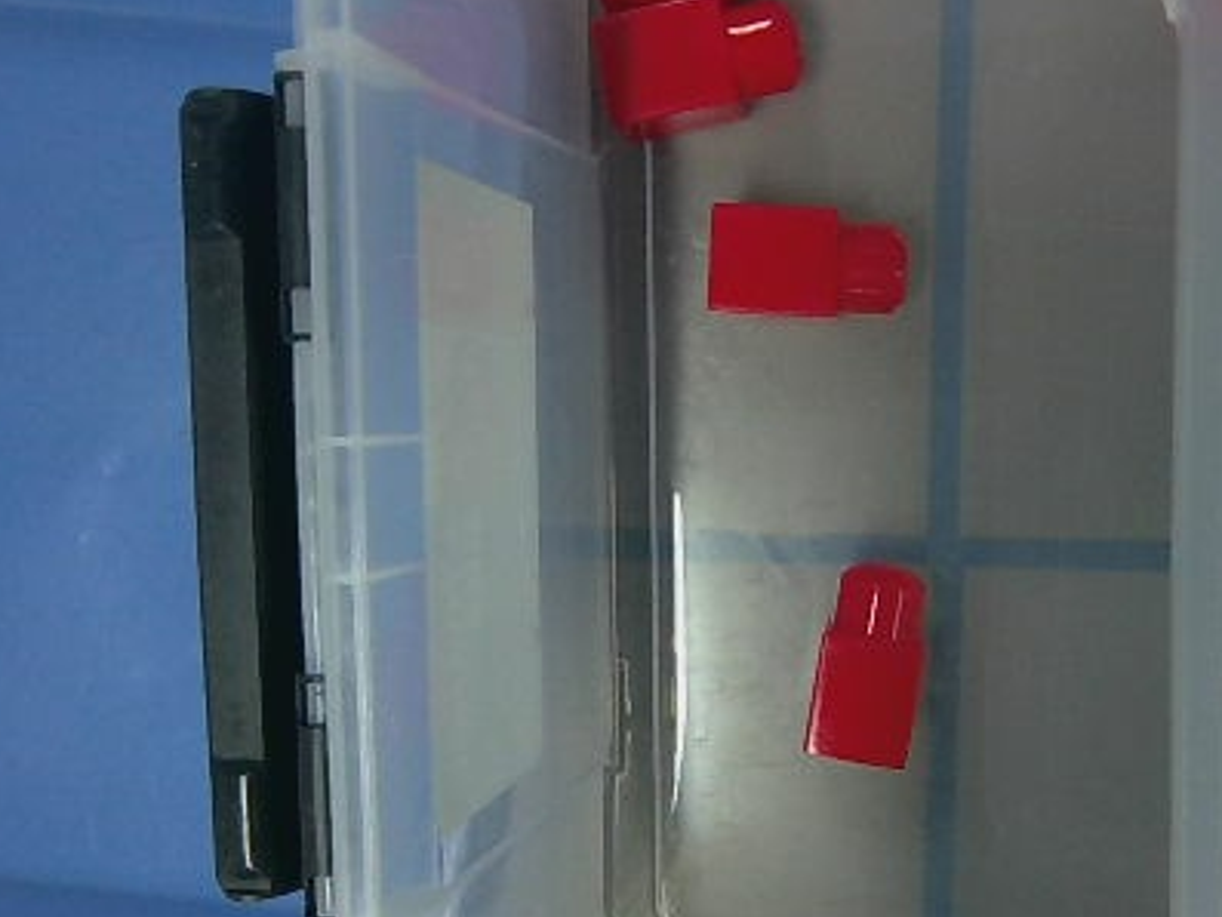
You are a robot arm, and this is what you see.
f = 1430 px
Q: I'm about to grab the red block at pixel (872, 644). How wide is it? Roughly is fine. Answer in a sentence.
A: To grasp the red block at pixel (872, 644), the gripper must open about 0.03 m.
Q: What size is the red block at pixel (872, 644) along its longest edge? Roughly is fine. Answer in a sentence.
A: Along its longest axis, the red block at pixel (872, 644) measures 0.06 m.
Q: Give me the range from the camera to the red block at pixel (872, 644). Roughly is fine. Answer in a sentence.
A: The photo places the red block at pixel (872, 644) at a depth of 0.41 m.
